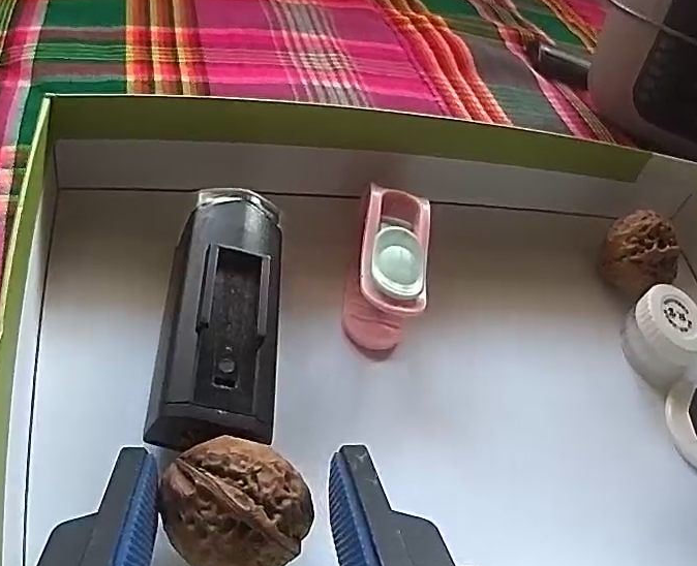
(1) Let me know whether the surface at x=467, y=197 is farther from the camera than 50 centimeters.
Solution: No
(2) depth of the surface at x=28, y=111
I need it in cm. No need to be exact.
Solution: Roughly 19 centimeters.
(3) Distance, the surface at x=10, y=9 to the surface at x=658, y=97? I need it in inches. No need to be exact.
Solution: I'd say 12 inches.
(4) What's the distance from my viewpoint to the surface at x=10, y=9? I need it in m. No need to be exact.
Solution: Maybe 0.23 meters.
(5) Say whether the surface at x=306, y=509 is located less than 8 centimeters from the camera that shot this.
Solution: No
